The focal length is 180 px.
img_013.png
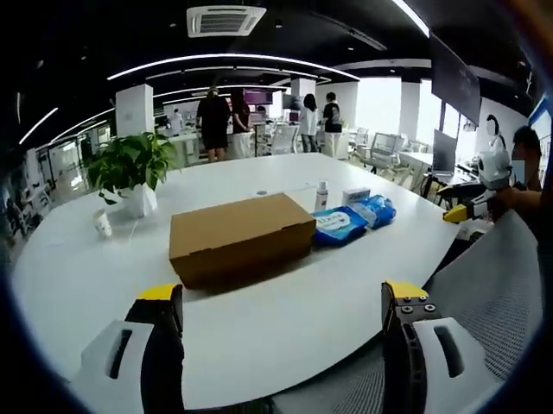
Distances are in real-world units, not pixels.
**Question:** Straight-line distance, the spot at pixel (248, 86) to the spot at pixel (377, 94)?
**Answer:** 4.73 m

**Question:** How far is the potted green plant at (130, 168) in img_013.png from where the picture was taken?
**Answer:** 0.41 m

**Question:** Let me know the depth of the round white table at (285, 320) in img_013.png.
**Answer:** 0.26 m

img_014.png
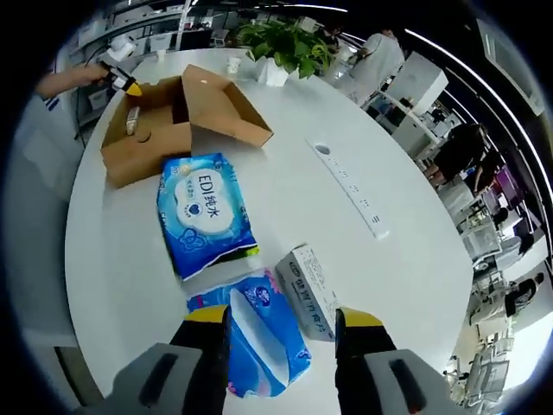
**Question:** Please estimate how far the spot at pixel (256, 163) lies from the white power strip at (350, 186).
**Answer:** 0.21 m

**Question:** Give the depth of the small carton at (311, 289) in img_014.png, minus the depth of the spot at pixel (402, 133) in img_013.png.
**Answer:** -4.01 m

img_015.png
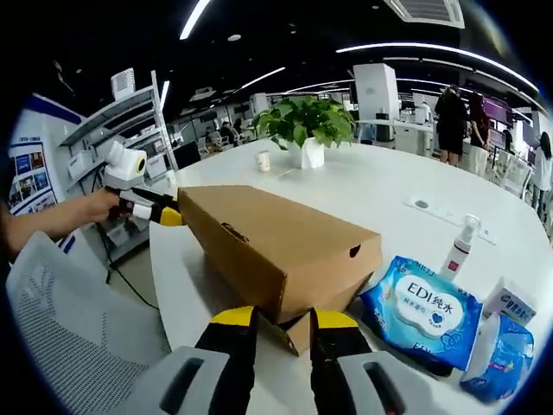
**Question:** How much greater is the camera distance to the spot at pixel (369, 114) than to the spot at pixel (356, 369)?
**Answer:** 4.15 m

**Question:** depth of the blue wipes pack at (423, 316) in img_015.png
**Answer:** 0.14 m

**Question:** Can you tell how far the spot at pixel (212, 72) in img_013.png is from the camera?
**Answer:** 4.48 m

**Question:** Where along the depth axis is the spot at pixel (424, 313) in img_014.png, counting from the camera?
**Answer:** 0.29 m

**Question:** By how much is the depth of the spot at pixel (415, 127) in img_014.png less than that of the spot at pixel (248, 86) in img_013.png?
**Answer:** 3.94 m

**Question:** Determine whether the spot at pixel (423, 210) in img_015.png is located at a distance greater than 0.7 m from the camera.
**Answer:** no

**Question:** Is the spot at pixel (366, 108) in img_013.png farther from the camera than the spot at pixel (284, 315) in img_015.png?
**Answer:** yes

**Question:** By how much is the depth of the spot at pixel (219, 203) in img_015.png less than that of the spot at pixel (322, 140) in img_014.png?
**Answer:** 0.25 m

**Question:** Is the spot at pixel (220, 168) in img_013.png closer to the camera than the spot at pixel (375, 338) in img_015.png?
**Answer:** no

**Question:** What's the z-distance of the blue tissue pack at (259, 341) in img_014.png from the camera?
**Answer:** 0.14 m

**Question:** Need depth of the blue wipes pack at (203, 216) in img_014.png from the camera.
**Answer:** 0.21 m

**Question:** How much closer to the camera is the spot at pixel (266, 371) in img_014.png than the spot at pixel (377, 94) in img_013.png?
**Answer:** 4.30 m

